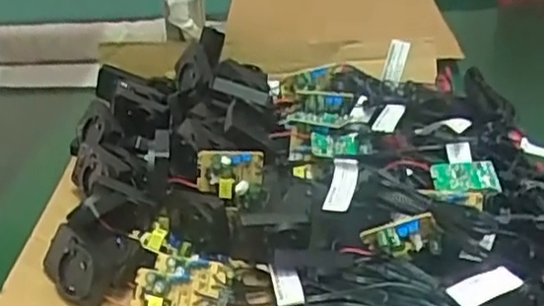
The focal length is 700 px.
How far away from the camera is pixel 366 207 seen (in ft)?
1.686

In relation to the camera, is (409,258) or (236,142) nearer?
(409,258)

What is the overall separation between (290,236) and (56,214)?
0.775ft

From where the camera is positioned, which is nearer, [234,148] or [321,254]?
[321,254]

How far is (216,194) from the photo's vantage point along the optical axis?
556mm

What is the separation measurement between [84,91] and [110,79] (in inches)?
5.78

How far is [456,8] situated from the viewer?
2305mm

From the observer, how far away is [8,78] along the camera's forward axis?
92.0 cm

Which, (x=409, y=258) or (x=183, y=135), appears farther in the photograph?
(x=183, y=135)

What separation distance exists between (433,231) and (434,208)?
0.66 inches

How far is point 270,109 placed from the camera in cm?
63.4

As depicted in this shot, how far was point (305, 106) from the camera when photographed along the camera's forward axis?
0.633m

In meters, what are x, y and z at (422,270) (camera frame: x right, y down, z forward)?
(0.107, 0.083, 0.504)

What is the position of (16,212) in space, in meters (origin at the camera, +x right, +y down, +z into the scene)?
(-0.394, 0.091, 1.060)

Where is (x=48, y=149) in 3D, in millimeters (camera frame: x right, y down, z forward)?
(-312, -6, 966)

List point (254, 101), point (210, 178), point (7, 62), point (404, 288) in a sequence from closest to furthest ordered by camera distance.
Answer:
1. point (404, 288)
2. point (210, 178)
3. point (254, 101)
4. point (7, 62)

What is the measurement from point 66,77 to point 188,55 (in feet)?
0.800

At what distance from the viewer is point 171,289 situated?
1.647 feet

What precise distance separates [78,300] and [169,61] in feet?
1.053

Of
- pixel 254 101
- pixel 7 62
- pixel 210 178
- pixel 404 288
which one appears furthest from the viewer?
pixel 7 62

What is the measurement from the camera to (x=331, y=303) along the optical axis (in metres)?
0.478

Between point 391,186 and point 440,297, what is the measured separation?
0.285ft

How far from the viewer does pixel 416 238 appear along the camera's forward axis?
0.501 metres
